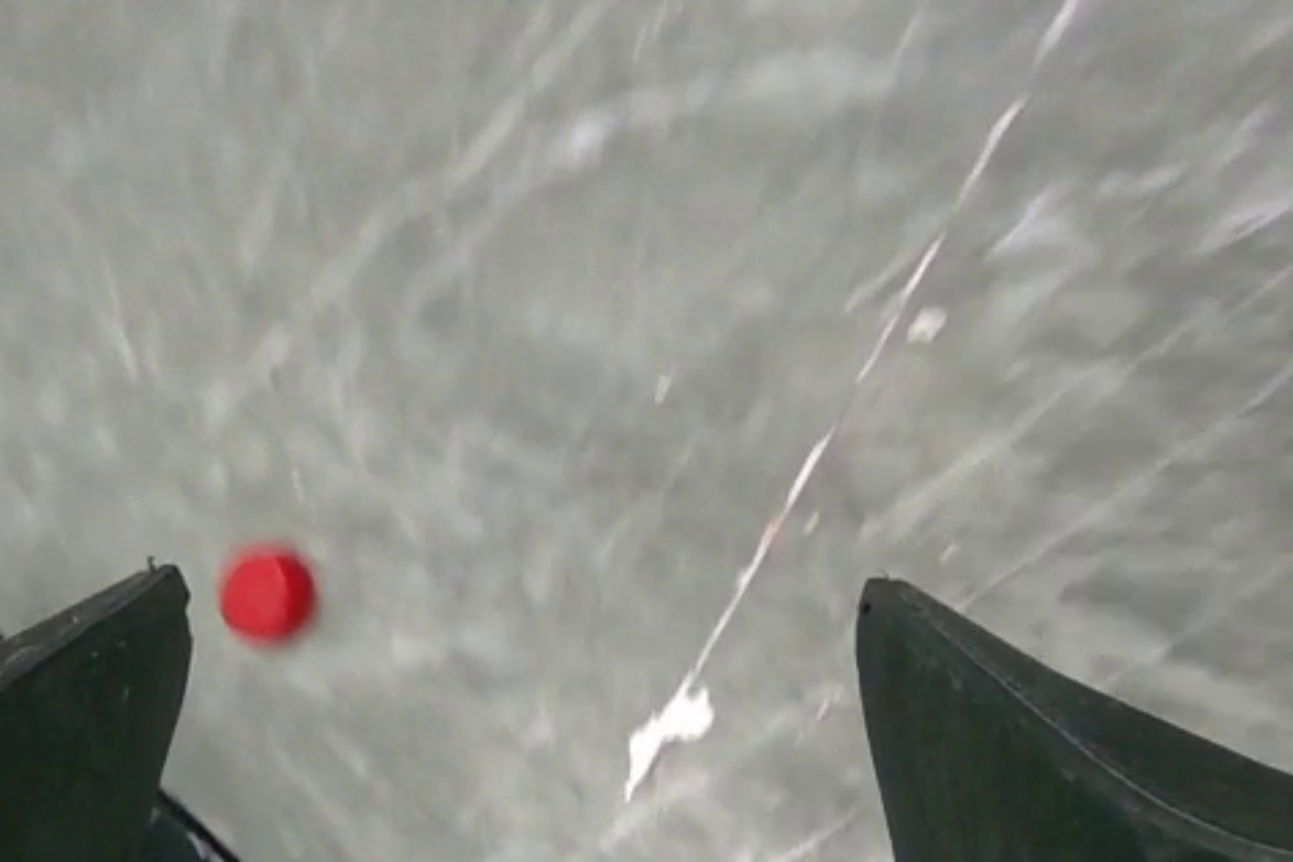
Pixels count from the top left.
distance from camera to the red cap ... 387 mm
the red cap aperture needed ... 31 mm
